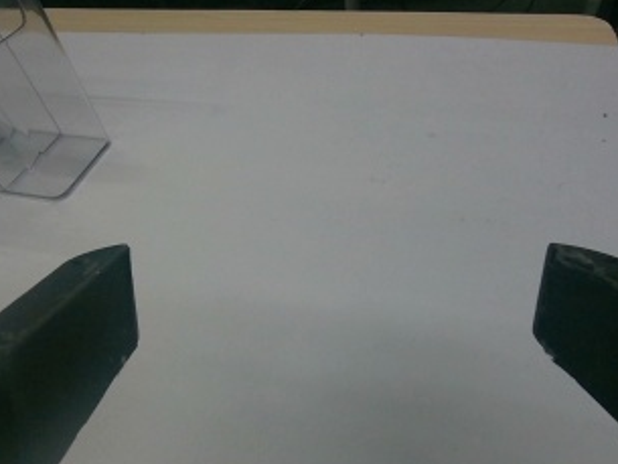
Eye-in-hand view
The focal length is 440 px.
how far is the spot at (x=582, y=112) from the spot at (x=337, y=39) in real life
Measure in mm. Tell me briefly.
Somewhere around 182 mm.

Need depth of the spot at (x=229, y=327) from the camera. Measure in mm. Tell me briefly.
I'd estimate 192 mm.

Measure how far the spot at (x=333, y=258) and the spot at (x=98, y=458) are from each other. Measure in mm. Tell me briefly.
Around 127 mm, point to point.

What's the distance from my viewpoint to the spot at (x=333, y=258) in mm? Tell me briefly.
212 mm, roughly.

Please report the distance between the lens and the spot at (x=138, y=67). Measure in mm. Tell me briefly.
About 354 mm from the camera.

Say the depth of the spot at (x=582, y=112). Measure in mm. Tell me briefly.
The spot at (x=582, y=112) sits about 265 mm away.

